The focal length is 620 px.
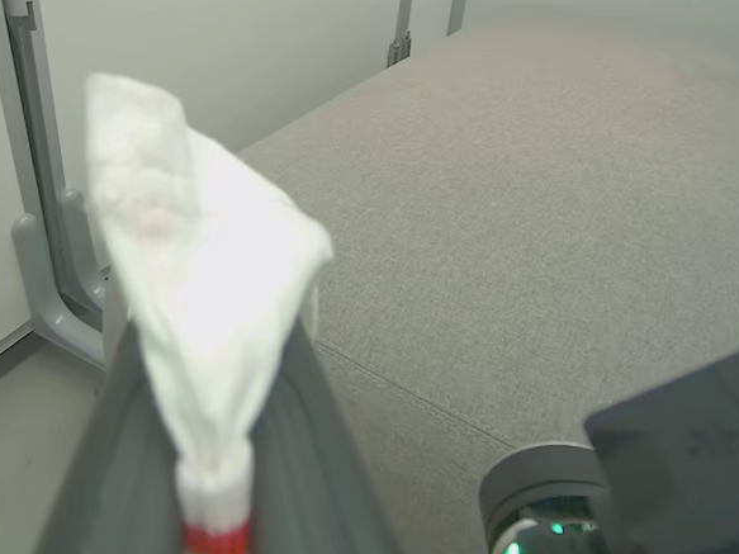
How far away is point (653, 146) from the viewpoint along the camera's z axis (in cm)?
72.5

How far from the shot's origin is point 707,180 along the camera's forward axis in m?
0.682

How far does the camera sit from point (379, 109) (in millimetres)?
773

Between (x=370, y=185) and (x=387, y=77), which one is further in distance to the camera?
(x=387, y=77)

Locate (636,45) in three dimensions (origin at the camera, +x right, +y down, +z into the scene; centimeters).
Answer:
(42.5, -37.4, 105.6)

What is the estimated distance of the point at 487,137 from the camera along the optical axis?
708mm

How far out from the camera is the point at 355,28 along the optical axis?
136.8 cm

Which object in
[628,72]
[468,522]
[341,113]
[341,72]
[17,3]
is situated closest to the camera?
[468,522]

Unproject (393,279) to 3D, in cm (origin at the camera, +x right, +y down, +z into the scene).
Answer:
(1.8, 0.1, 50.9)

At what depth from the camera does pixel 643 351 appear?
47.5 cm

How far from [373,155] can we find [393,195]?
0.085 meters

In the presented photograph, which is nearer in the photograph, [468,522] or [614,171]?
[468,522]

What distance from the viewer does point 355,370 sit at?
1.523 ft

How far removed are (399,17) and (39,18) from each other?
1.090 meters

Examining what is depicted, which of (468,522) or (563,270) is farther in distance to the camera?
(563,270)

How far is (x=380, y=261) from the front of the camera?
1.718 feet

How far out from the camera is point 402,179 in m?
0.622

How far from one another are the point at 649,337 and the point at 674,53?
719mm

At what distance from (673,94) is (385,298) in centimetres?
57.6

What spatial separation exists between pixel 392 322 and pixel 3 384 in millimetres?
639

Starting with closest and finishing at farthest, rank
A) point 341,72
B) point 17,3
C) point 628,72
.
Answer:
point 17,3 → point 628,72 → point 341,72

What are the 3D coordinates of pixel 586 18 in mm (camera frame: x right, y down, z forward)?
(429, -515, 1285)

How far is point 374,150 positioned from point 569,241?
0.219 metres
